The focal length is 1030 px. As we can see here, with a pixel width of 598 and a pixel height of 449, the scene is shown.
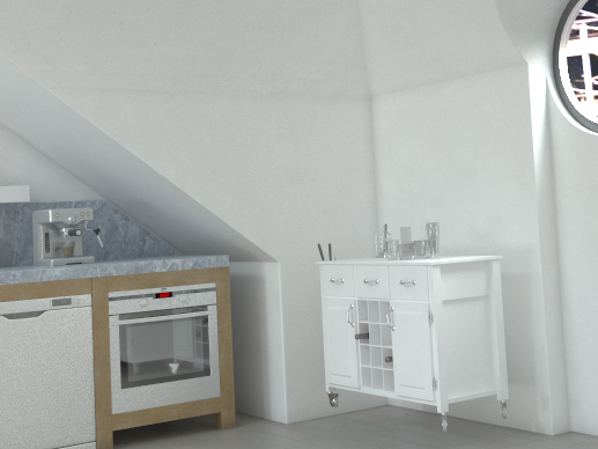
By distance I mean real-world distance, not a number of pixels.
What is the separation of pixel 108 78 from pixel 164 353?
152cm

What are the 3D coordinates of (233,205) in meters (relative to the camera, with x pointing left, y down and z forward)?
(0.36, -0.11, 5.78)

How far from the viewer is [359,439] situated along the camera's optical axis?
539 centimetres

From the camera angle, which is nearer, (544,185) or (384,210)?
(544,185)

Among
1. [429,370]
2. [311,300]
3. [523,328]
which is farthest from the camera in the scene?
[311,300]

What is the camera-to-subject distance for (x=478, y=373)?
505cm

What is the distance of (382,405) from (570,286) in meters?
1.62

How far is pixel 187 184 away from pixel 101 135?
53 centimetres

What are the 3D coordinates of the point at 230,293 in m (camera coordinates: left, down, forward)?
(0.42, 0.42, 6.44)

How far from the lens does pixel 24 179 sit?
6.30 metres

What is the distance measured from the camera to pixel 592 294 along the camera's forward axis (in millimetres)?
5025

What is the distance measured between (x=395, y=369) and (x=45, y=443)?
5.89 ft

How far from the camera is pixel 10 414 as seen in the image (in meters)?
5.29

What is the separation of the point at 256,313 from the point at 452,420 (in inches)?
52.0

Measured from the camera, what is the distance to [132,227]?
6629 mm

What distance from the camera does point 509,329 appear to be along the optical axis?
17.6 feet

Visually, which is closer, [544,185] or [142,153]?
[544,185]

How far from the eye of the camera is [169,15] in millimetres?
5249

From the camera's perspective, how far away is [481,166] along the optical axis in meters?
5.48

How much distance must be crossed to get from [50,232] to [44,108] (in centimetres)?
79

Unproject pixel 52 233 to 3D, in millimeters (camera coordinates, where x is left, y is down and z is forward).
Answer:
(1392, 42, 5985)

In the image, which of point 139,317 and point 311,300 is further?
point 311,300

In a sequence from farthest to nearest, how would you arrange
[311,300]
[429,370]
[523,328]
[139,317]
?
[311,300] → [139,317] → [523,328] → [429,370]
